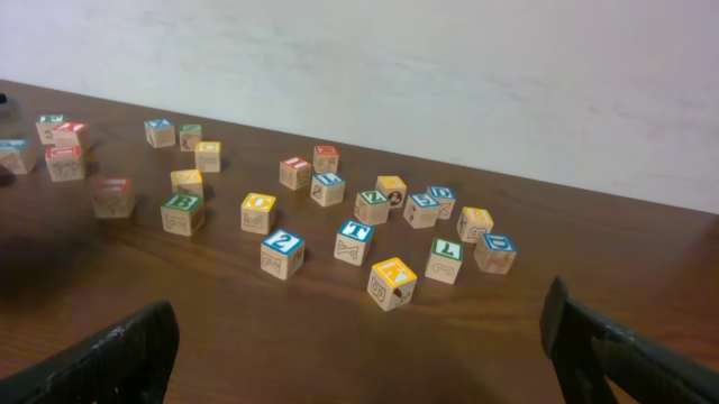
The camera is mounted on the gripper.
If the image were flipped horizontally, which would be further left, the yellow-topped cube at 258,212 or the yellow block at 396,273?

the yellow block

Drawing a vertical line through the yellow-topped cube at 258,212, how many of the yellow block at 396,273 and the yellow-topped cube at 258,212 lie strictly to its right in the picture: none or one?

one

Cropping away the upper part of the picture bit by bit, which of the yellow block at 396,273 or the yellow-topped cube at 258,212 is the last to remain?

the yellow block

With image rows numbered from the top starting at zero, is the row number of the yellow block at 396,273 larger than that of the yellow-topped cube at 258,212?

yes

